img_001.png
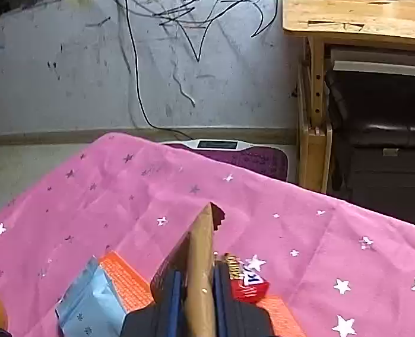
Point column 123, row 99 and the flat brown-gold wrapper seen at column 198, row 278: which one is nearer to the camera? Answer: flat brown-gold wrapper seen at column 198, row 278
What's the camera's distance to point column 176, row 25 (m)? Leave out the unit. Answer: 1.496
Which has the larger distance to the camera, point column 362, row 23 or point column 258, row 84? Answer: point column 258, row 84
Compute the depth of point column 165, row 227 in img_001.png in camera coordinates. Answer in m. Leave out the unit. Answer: 0.284
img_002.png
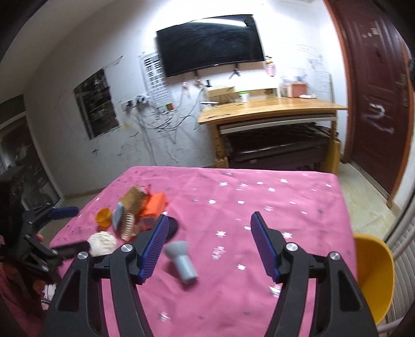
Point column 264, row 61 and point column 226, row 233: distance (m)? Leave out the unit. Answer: 1.667
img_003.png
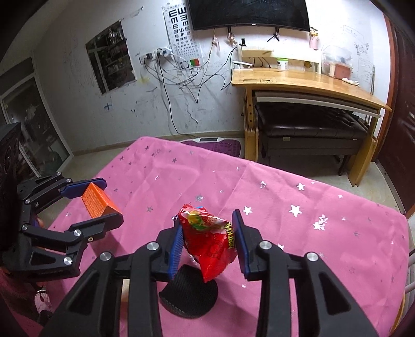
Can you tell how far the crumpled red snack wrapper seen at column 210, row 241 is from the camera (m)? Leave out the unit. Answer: 0.099
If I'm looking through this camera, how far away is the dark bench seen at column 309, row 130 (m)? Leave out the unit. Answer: 0.785
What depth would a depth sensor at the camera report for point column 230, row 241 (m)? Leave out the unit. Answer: 0.098
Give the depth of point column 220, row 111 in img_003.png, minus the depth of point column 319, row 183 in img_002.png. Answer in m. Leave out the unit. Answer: 1.218
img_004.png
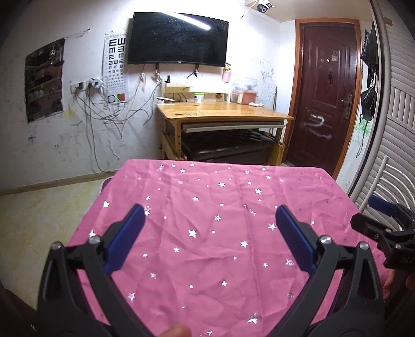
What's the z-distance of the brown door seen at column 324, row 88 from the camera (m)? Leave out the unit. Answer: 1.319
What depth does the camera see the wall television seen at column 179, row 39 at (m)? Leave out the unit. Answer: 1.127
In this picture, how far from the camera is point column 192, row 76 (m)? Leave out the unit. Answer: 1.430
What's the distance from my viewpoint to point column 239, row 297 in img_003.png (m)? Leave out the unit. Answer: 0.111
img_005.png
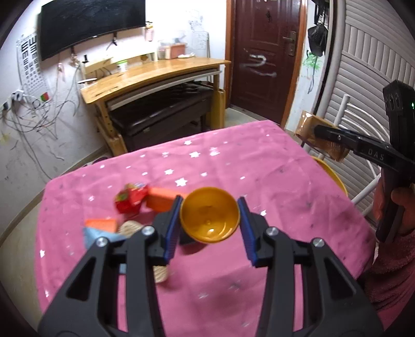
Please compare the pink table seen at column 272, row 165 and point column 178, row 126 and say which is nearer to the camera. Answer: pink table seen at column 272, row 165
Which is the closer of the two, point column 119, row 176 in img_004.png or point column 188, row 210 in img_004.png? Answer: point column 188, row 210 in img_004.png
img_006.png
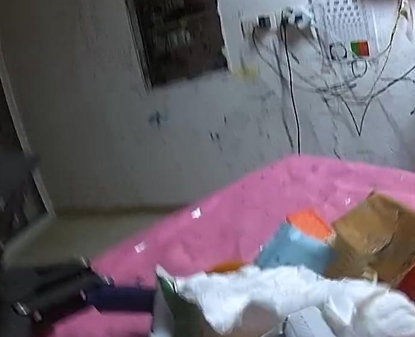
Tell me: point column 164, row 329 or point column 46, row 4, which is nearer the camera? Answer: point column 164, row 329
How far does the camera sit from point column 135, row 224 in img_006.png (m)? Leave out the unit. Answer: 2.565
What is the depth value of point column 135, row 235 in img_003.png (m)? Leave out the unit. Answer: 0.175
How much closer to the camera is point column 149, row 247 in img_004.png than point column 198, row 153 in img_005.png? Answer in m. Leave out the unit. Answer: 0.107
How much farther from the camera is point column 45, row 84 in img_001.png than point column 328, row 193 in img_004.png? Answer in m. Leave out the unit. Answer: 1.497
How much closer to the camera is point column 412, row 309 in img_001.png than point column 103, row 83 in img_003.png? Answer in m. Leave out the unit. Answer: 1.140
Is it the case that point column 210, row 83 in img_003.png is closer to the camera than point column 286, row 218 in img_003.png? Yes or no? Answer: no
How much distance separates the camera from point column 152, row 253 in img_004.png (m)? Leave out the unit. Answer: 0.177
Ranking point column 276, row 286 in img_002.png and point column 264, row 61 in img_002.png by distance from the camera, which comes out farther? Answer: point column 264, row 61 in img_002.png
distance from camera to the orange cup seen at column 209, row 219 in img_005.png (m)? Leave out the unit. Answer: 0.115
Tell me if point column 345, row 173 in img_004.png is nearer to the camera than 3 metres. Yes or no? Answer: yes
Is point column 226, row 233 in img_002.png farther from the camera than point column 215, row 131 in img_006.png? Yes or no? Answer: no
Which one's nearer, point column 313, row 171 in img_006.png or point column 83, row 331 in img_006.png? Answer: point column 83, row 331 in img_006.png
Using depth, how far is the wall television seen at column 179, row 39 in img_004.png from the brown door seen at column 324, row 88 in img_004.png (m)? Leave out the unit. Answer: 1.625
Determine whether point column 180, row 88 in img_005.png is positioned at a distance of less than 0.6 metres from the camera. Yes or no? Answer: no
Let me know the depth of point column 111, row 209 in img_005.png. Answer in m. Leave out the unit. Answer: 0.203
